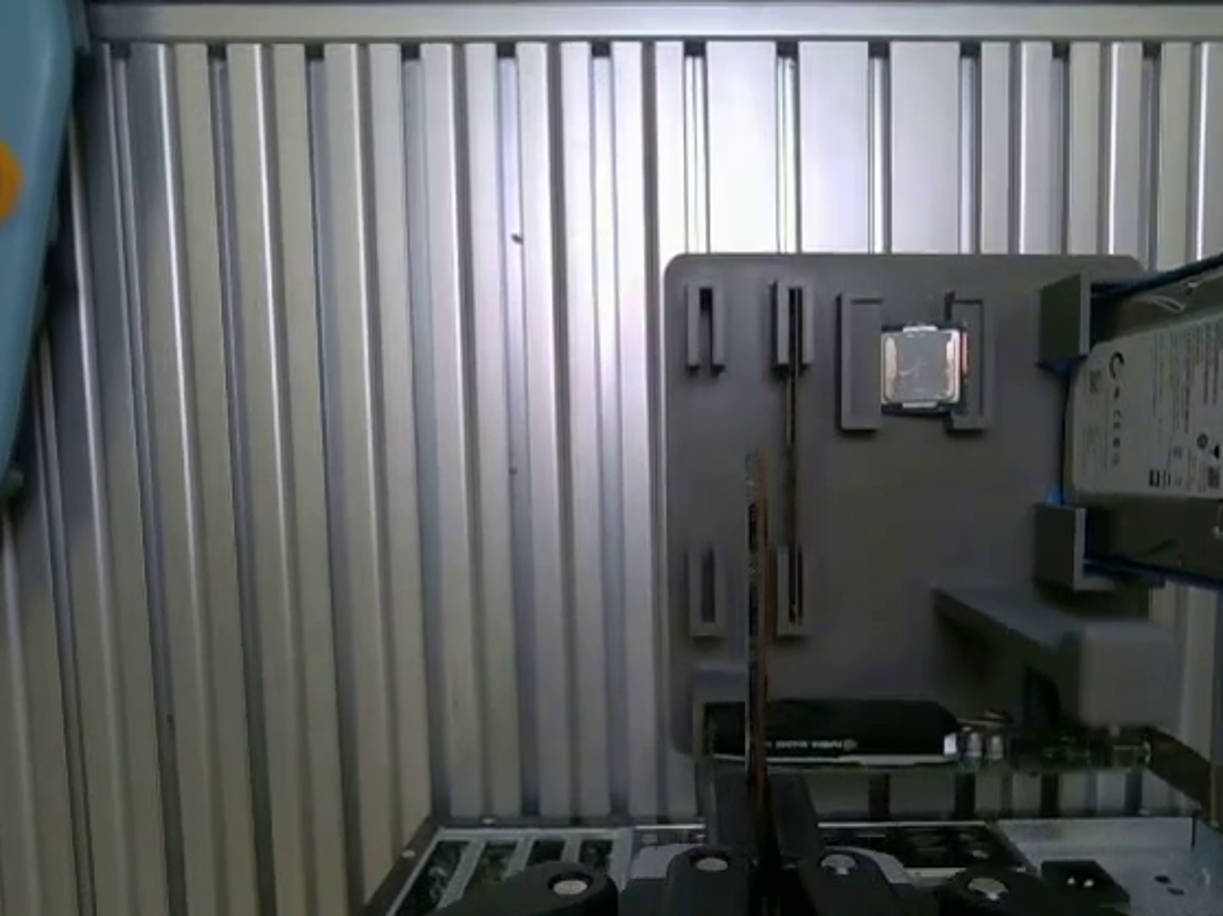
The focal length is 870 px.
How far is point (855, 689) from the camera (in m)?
0.380
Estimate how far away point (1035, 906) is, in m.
0.099
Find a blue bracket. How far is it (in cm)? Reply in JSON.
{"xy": [31, 44], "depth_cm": 31.8}
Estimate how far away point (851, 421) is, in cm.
35.9
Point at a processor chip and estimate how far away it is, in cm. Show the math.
Location: (923, 356)
Edge pixels: (923, 325), (923, 408)
Apparent size = 408 − 325 = 83 px
Actual size ≈ 3.4 cm
Distance from the camera = focal length × actual size / apparent size = 870 × 3.4 / 83 = 35.6 cm
